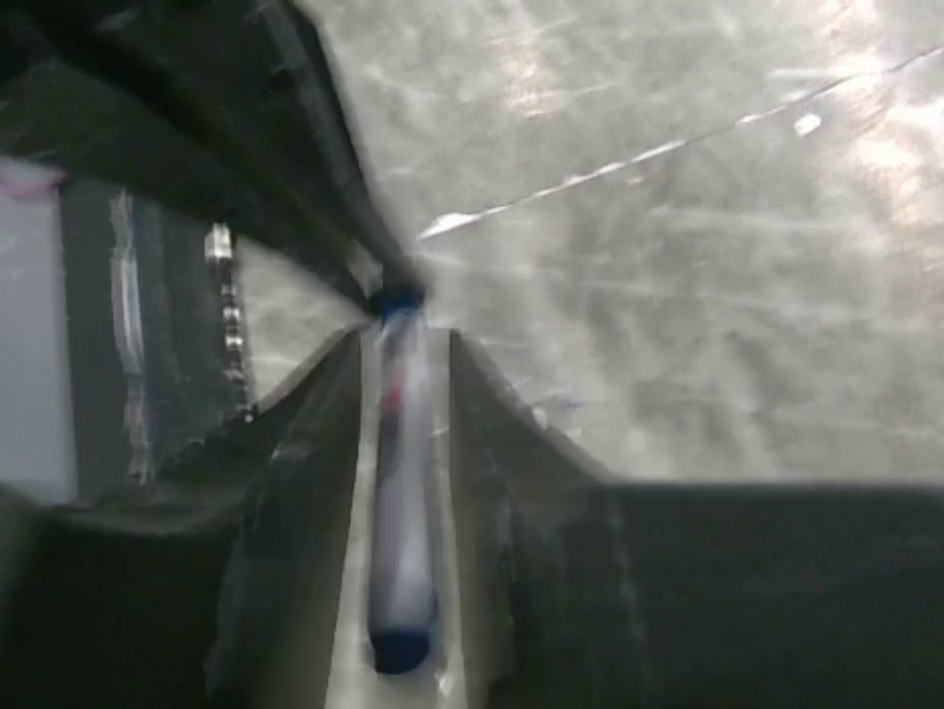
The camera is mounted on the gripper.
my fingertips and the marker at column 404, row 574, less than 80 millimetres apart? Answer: yes
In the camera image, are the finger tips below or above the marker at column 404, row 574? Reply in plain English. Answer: The finger tips appear above the marker at column 404, row 574 in the camera image.
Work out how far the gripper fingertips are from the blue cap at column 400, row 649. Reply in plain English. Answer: I estimate 63 millimetres.
